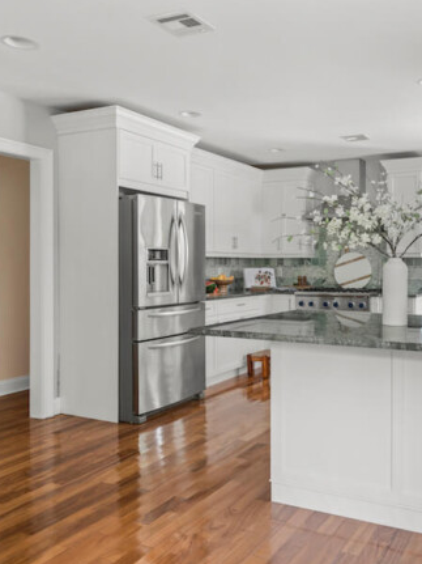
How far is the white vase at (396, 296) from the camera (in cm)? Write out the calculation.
Opposite edges: (395, 257), (395, 327)
Real size ≈ 34.3 cm
Size in pixels = 327 − 257 = 70 px
Focal length ≈ 570 px
Depth = focal length × real size ÷ size in pixels = 570 × 34.3 ÷ 70 = 279.3 cm
